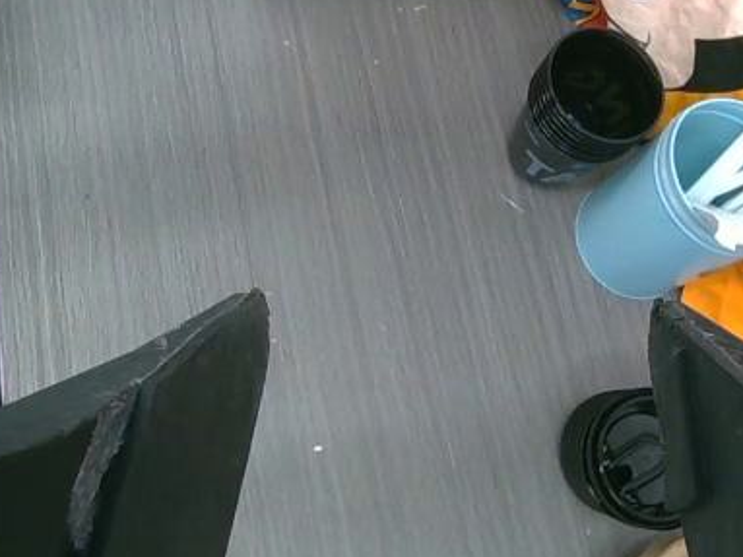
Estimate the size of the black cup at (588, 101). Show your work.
True size ≈ 13.4 cm
Edge pixels: (517, 172), (641, 49)
Size in pixels = √((641 - 517)² + (172 - 49)²) = 175 px
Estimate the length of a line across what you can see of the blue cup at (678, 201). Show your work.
True size ≈ 9.8 cm
Edge pixels: (652, 143), (709, 270)
Size in pixels = √((709 - 652)² + (270 - 143)²) = 139 px
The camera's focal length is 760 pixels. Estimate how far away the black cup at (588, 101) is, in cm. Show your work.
Depth = focal length · true size / size in pixels = 760 · 13.4 / 175 = 58.2 cm
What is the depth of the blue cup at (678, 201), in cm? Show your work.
Depth = focal length · true size / size in pixels = 760 · 9.8 / 139 = 53.6 cm
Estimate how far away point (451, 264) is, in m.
0.588
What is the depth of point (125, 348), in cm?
50.9
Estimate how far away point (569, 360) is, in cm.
59.0
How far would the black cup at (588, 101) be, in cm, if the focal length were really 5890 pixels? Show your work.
Depth = focal length · true size / size in pixels = 5890 · 13.4 / 175 = 451.0 cm
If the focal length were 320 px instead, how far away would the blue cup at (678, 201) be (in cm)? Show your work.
Depth = focal length · true size / size in pixels = 320 · 9.8 / 139 = 22.6 cm
